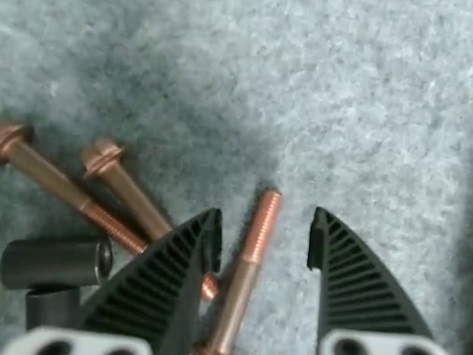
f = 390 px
How much is the distance from the dark metal sleeve at (39, 262) to the bolt at (4, 139)?
A. 0.046 m
B. 0.029 m
A
Give me the depth of the dark metal sleeve at (39, 262).
A. 0.135 m
B. 0.223 m
C. 0.049 m
D. 0.081 m
A
What's the grasp width for the dark metal sleeve at (39, 262)?
A. 0.015 m
B. 0.031 m
A
Estimate the camera's range to the bolt at (4, 139).
A. 0.574 m
B. 0.284 m
C. 0.141 m
D. 0.070 m
C
